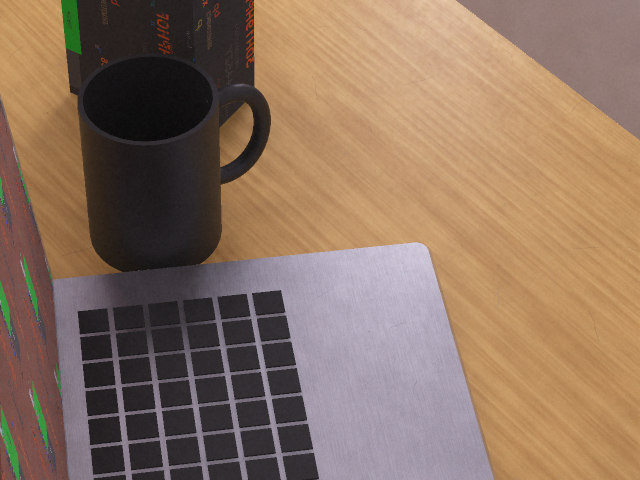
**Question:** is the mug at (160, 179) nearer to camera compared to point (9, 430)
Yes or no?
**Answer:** no

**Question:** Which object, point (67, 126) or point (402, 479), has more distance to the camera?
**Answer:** Point (67, 126) is further away.

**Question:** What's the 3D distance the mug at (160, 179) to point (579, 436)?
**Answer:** Looks like 25.8 centimetres.

